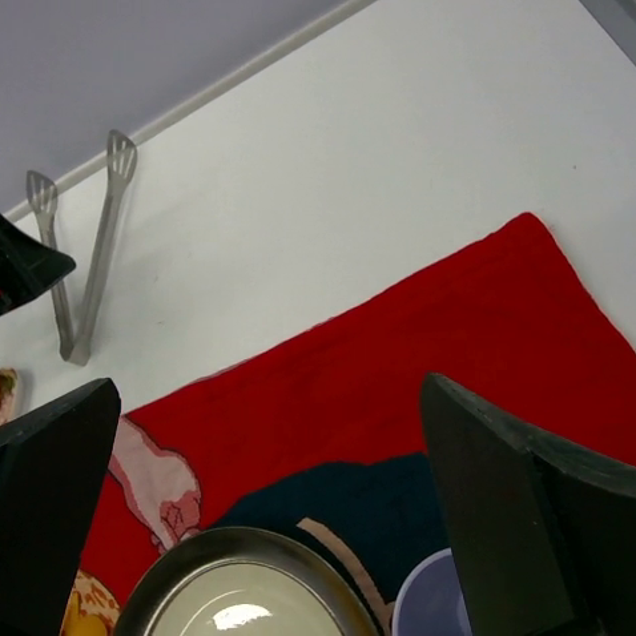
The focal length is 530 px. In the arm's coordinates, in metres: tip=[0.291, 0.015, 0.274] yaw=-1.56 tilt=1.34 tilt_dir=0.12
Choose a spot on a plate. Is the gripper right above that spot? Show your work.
Plate: pixel (234, 582)
Going straight down, the gripper lands at: (440, 489)
Offset right in the image ≈ -0.151 m
Offset up in the image ≈ -0.054 m
Image right, in the arm's axes = (cos(yaw), sin(yaw)) = (cos(-1.56), sin(-1.56)) = (0.011, -1.000)
Image up, in the arm's axes = (-sin(yaw), cos(yaw)) = (1.000, 0.011)
Move = offset right × image right + offset up × image up = -0.151 × (0.011, -1.000) + (-0.054) × (1.000, 0.011) = (-0.056, 0.150) m
New position = tip + move = (0.291, 0.015) + (-0.056, 0.150) = (0.235, 0.165) m
Length of the move = √((-0.056)² + 0.150²) = 0.160 m
Lined up (within 0.02 m)? 0.160 ≥ 0.02, so no
